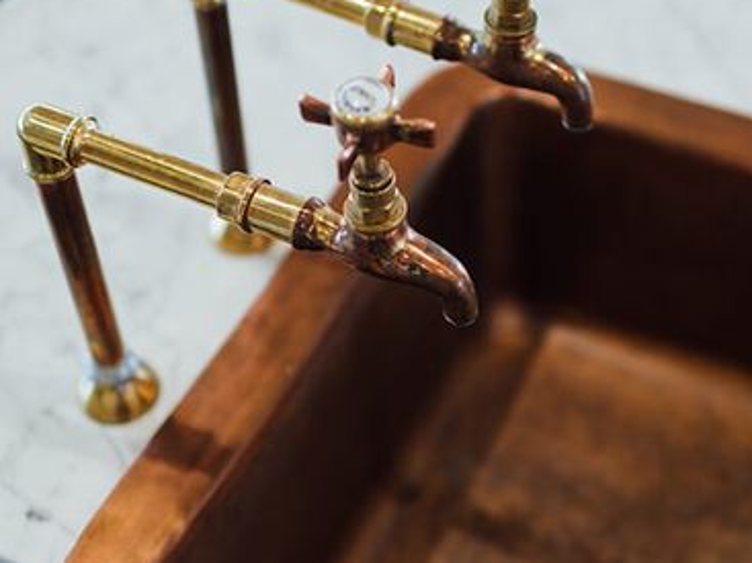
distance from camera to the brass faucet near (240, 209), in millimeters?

1018 mm

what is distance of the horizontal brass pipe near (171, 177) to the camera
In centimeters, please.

104.1 cm

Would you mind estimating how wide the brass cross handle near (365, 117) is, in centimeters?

6.1 cm

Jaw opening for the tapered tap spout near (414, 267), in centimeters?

2.3 cm

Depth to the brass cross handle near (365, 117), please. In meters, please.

0.958 m

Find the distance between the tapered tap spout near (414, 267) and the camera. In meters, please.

1.012 m

